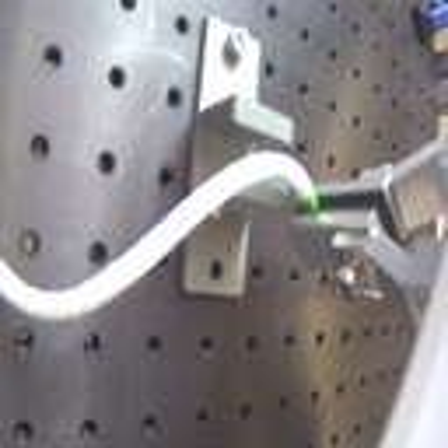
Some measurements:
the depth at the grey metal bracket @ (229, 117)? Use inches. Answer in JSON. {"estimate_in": 5.1}
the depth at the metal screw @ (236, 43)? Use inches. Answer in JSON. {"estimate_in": 6.0}
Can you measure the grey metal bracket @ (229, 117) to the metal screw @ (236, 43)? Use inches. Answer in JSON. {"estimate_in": 1.5}
